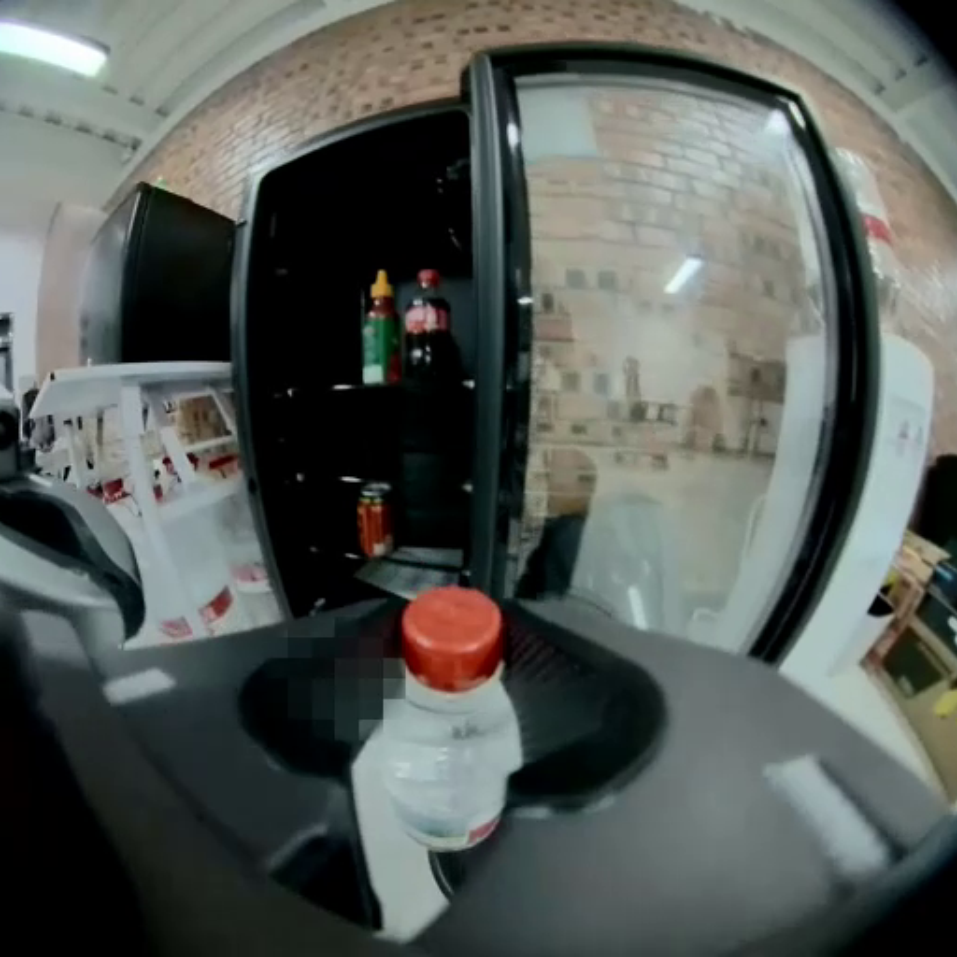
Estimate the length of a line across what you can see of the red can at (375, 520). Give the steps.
Real span ≈ 12.0 cm
Edge pixels: (375, 483), (375, 556)
Apparent span = 556 - 483 = 73 px
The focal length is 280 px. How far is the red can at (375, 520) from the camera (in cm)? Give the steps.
Depth = focal length × real span / apparent span = 280 × 12.0 / 73 = 46.0 cm
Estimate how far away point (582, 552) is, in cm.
50.9
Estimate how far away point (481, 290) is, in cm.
19.0
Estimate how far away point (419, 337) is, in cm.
35.1
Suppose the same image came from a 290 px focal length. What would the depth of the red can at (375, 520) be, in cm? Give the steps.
Depth = focal length × real span / apparent span = 290 × 12.0 / 73 = 47.7 cm
